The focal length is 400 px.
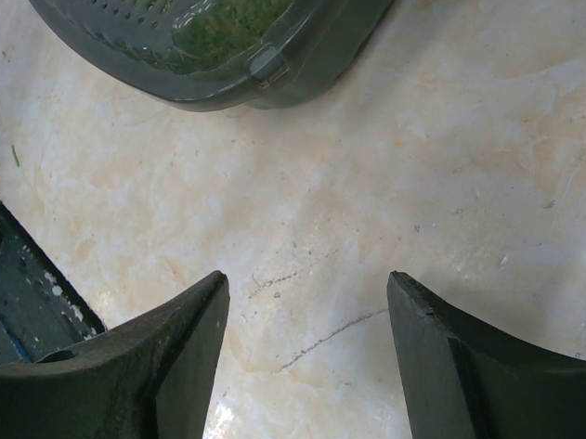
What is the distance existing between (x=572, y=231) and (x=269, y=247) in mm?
134

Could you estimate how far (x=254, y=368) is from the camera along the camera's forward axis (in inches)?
8.07

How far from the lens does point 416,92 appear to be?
17.6cm

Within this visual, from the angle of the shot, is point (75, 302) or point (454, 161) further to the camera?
point (75, 302)

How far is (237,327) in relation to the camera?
0.214 m

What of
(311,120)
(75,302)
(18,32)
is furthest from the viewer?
(18,32)

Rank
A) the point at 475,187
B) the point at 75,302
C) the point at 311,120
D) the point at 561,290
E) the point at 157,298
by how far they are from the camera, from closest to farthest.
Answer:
the point at 561,290 < the point at 475,187 < the point at 311,120 < the point at 157,298 < the point at 75,302

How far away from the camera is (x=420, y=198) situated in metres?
0.169

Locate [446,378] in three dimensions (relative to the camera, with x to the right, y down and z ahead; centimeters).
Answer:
(3.3, 3.4, 8.4)

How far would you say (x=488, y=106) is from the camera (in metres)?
0.158

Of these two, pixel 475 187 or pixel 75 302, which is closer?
pixel 475 187

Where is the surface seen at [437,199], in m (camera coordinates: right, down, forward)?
(0.061, -0.009, 0.165)

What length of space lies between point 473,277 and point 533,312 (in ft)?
0.079

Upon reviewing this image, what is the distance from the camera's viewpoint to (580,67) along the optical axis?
142 millimetres

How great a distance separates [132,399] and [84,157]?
28.6 cm

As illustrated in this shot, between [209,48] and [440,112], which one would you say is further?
[440,112]

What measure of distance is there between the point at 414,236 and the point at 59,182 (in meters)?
0.288

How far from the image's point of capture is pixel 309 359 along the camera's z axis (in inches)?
7.42

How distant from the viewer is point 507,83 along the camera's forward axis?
15.5 cm

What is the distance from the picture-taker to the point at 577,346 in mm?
132

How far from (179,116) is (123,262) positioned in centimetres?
10.3

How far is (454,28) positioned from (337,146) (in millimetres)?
72

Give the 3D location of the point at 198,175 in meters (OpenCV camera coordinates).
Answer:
(-0.056, -0.026, 0.245)
